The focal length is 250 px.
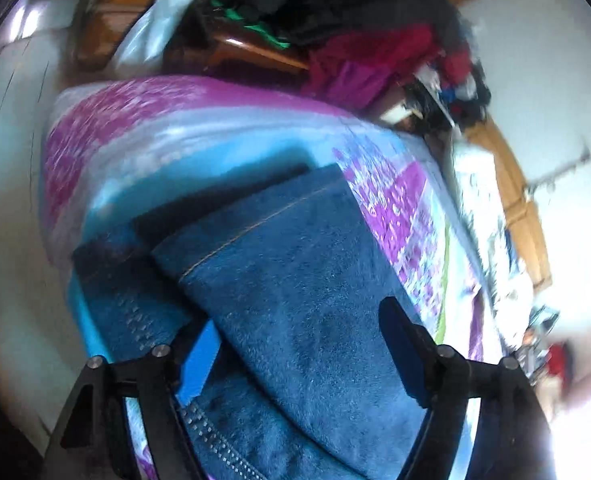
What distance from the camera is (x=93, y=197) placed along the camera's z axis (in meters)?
0.09

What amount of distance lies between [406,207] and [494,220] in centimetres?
108.3

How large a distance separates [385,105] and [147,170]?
3.732ft

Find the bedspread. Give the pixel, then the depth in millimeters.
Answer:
(151, 137), 125 millimeters

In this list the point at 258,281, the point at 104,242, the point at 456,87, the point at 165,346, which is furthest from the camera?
the point at 456,87

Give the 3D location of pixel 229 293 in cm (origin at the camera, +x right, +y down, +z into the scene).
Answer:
(-3.3, 2.6, 11.8)

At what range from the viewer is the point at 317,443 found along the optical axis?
0.11 meters

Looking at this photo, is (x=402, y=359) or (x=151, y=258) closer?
(x=402, y=359)

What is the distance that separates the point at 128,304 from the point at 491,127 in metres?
1.97

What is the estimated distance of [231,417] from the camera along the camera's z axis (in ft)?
0.32

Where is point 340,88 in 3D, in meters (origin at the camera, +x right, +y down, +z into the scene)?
(0.157, -0.538, 0.757)

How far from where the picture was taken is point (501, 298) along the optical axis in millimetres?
1010

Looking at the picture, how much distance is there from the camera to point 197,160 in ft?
0.48

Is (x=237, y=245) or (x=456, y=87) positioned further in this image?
(x=456, y=87)

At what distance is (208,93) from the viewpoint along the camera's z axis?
0.18 m

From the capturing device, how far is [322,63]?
646 millimetres

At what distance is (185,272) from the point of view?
0.11 meters

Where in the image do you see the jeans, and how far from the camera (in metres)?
[296, 289], 0.148 metres

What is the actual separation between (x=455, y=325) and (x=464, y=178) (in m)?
0.96
